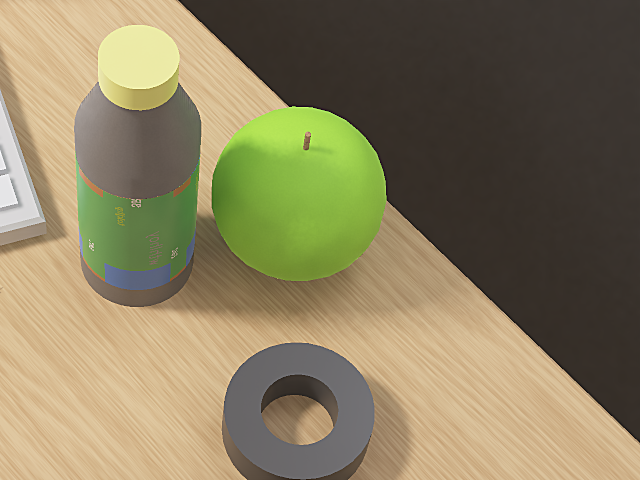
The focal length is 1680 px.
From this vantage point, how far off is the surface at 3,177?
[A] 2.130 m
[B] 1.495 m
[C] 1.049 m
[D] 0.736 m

D

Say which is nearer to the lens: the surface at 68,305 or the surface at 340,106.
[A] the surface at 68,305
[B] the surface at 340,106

A

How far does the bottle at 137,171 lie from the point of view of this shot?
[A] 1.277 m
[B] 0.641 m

B

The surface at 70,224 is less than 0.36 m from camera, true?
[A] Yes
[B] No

B

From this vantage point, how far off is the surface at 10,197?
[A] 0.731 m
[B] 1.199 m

A

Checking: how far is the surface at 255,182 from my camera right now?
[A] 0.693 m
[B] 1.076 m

A

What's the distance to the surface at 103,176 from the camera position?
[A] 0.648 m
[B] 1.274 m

A

